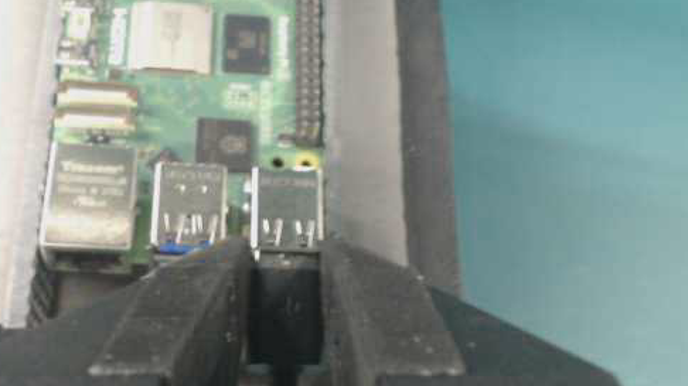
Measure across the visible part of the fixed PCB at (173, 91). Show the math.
Physical size ≈ 5.5 cm
Opposite edges: (58, 89), (320, 95)
Size in pixels = √((320 - 58)² + (95 - 89)²) = 262 px
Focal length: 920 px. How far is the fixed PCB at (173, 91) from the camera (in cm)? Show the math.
Distance from the camera = focal length · physical size / size in pixels = 920 · 5.5 / 262 = 19.3 cm
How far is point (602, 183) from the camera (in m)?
0.27
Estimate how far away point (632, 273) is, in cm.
25.3
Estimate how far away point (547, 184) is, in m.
0.26
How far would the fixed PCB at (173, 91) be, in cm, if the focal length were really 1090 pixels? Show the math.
Distance from the camera = focal length · physical size / size in pixels = 1090 · 5.5 / 262 = 22.9 cm
